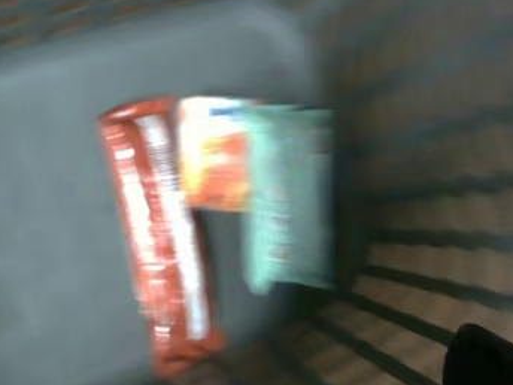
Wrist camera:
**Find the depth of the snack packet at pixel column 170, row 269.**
318 mm

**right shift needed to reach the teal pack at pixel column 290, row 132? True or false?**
True

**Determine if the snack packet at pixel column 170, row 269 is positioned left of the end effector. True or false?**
True

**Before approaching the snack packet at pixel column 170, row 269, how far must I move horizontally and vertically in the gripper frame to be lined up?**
Left by 27 mm and down by 120 mm

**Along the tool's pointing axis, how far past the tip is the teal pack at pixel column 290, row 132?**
232 mm

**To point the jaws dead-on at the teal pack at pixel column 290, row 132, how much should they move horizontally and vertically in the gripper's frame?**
Right by 52 mm and down by 41 mm

